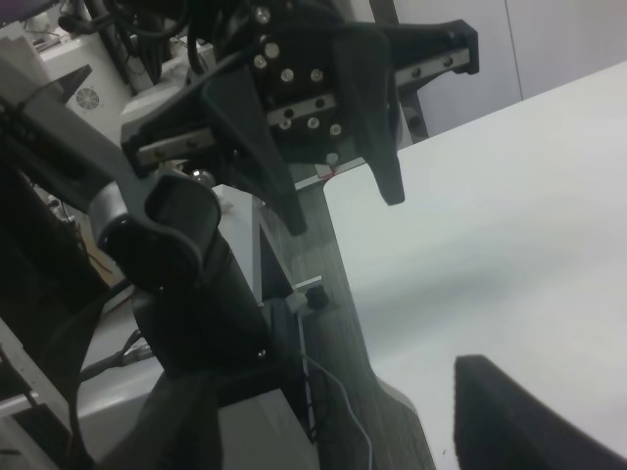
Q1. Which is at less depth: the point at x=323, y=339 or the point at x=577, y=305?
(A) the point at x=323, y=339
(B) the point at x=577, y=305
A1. (B)

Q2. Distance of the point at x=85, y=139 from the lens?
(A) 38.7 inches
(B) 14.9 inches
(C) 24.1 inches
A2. (B)

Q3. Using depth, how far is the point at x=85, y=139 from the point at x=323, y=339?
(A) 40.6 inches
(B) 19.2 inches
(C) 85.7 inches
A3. (A)

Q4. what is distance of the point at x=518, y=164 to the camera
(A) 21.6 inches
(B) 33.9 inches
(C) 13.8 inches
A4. (A)

